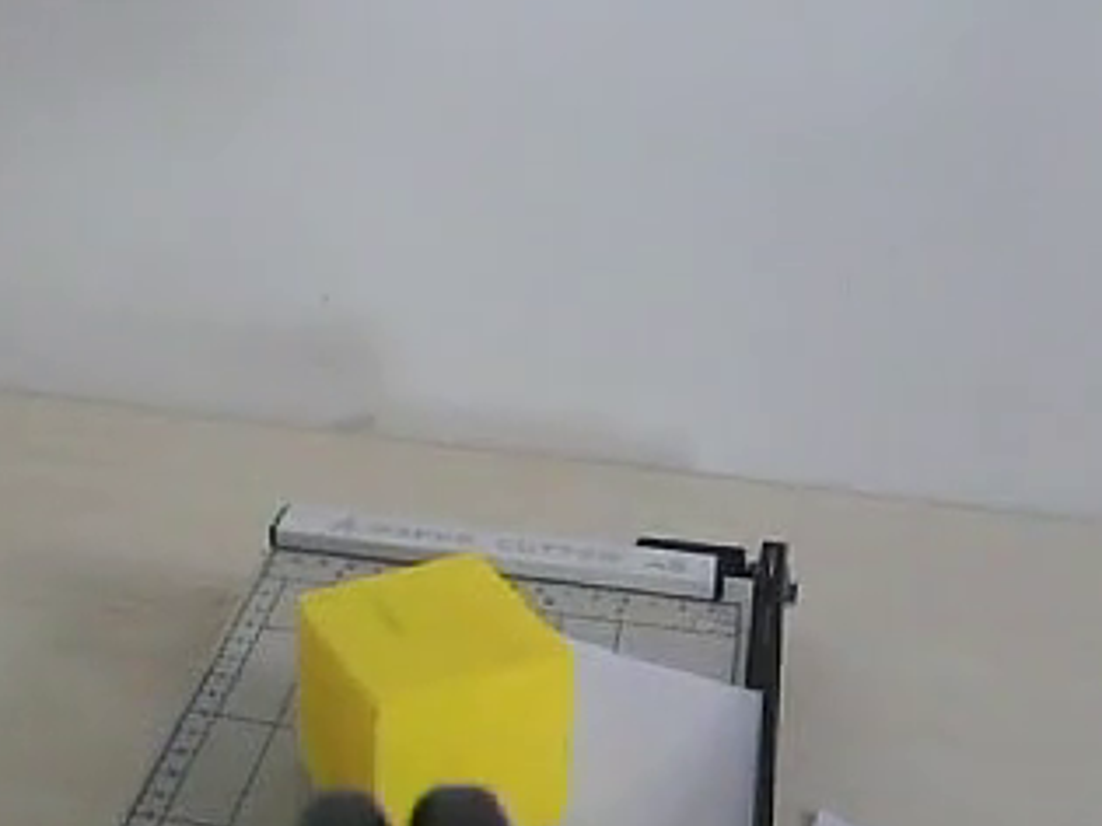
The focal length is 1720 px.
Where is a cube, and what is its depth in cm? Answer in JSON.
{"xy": [432, 680], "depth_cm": 46.9}
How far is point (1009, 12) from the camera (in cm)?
63.4
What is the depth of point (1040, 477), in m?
0.727
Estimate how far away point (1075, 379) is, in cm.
70.1
